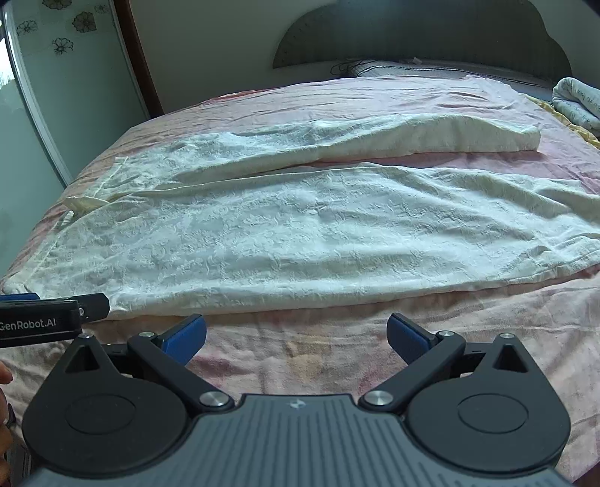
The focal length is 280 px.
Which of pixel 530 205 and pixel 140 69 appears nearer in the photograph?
pixel 530 205

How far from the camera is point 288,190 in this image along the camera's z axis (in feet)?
0.994

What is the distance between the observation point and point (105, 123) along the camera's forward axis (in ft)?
3.314

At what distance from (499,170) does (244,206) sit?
332 millimetres

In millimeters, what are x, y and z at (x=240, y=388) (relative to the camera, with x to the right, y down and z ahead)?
(-36, 89, 161)

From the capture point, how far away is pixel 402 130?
0.322 metres

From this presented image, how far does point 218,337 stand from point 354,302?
0.325 ft

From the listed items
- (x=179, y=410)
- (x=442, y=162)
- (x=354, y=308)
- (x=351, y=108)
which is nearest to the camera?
(x=179, y=410)

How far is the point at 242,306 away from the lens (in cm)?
19.5

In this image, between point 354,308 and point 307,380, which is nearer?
point 307,380

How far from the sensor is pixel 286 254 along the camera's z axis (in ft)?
0.754

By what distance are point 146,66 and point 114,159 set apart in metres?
1.194

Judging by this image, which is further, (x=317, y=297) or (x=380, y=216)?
(x=380, y=216)

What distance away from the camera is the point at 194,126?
574mm

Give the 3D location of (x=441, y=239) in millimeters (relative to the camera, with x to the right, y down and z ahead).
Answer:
(125, -8, 219)

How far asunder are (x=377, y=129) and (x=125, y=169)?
444 mm

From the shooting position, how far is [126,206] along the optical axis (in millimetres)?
323

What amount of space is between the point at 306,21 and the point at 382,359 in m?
1.533

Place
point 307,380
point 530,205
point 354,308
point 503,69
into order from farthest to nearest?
1. point 503,69
2. point 530,205
3. point 354,308
4. point 307,380

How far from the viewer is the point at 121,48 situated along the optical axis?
3.325 feet

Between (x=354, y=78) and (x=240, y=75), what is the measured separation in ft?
2.950

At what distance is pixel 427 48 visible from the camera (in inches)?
44.09

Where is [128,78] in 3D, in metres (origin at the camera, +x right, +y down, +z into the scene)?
(-0.934, -0.950, 1.130)
